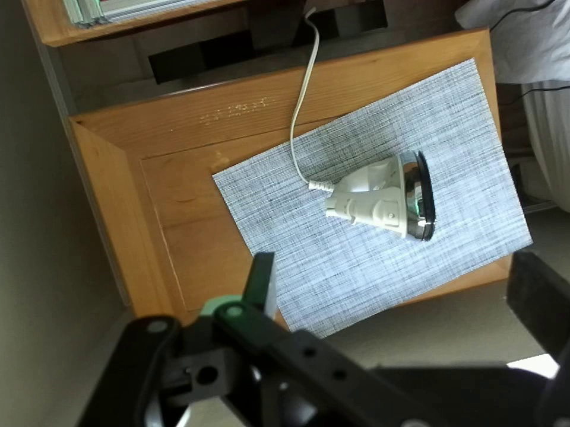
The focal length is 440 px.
Q: What's the z-distance of point (230, 274) from the camera?
A: approximately 0.724 m
Q: Let me know the depth of point (145, 311).
A: approximately 0.726 m
Q: Estimate the distance from the camera to point (561, 238).
A: approximately 0.963 m
Q: What's the depth to point (545, 236)?
A: approximately 0.990 m
Q: How far does point (145, 311) sit from point (119, 214)?
A: approximately 0.165 m
Q: Straight-line distance, point (184, 102) to point (561, 238)?
A: approximately 0.870 m
Q: Which is the far one, point (239, 325) or point (119, 214)?
A: point (119, 214)
Q: Could you estimate how far point (184, 102) is from the camera?
A: approximately 0.667 m
